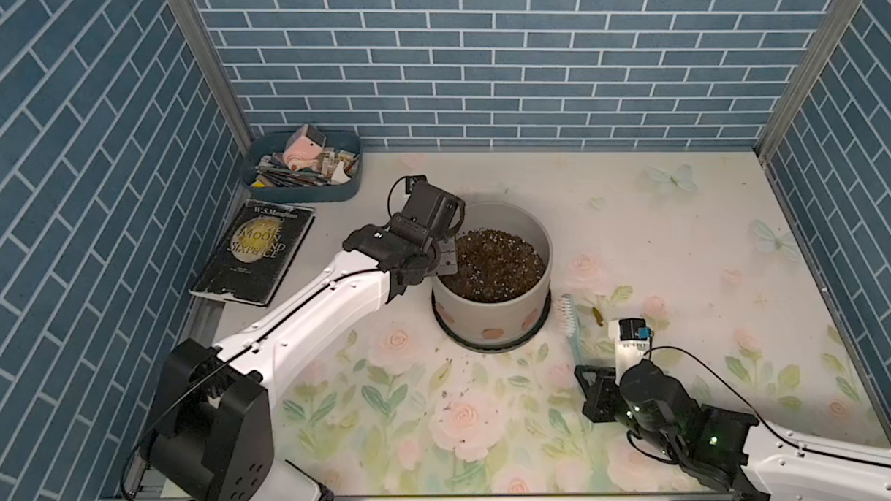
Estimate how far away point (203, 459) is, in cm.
43.9
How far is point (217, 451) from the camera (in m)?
0.43
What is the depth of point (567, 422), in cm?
85.2
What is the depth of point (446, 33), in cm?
103.5
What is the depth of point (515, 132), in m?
1.24
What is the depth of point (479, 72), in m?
1.10
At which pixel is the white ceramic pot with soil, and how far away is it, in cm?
(501, 291), 88.5 cm
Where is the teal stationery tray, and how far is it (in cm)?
(282, 168), 114.8 cm
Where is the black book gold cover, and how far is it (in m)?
(251, 261), 1.019 m
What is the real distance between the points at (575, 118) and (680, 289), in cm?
43.3
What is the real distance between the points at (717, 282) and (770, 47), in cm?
47.7
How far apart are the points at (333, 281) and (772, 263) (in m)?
0.89
